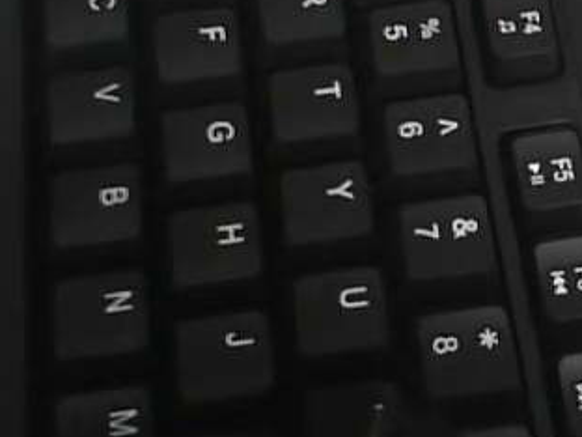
Judge whether the point at (2, 213) lies more than 60mm away from the camera. Reply YES or NO.
Answer: YES
how far away is the point at (88, 327) from the point at (200, 415)
Answer in mm. Tell me briefly.
Answer: roughly 23mm
how far away is the point at (2, 213) from the point at (58, 305)
Answer in mm. Tell me briefly.
Answer: The distance is about 20mm.
i need the depth for the point at (457, 422)
Answer in mm. Tell me briefly.
Answer: It's 136mm away.
distance camera the point at (200, 415)
Answer in mm. Tell me briefly.
Answer: Roughly 141mm from the viewpoint.
